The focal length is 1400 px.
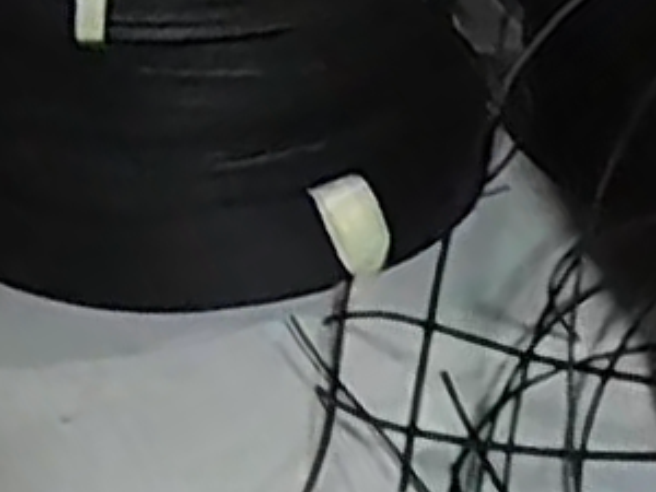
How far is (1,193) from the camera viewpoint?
69.3 centimetres

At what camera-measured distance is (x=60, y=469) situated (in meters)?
0.604

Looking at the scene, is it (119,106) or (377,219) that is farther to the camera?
(377,219)

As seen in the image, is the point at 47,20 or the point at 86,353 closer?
the point at 47,20

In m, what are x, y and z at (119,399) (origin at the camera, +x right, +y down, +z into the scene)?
(-0.097, 0.071, 0.648)

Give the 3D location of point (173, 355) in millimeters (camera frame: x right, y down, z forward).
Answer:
(-75, 53, 680)

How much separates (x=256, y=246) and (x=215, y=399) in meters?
0.089

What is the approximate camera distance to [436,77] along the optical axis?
27.19 inches

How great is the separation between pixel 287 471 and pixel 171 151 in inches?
6.14

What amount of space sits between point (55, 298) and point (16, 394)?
71 mm

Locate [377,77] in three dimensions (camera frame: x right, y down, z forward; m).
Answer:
(0.023, -0.079, 0.657)

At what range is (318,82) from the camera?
2.109 feet

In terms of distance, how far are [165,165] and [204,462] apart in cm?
14.0

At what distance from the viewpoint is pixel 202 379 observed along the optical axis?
0.661 meters

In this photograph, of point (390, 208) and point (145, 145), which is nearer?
point (145, 145)

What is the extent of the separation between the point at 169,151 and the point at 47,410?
13.0 cm

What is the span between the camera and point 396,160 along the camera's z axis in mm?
707

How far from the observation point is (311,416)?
0.637 m

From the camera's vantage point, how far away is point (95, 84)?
2.071 ft

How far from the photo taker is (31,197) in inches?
26.84

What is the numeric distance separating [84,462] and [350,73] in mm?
213
